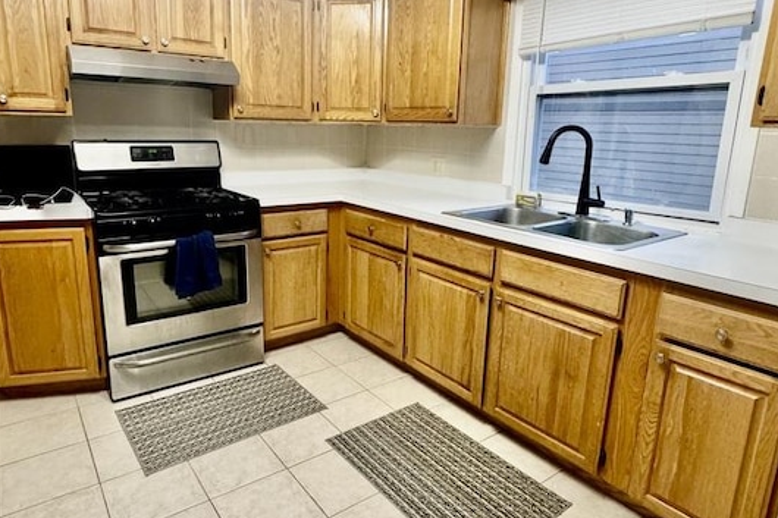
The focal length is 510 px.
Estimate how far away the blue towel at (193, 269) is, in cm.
246.3
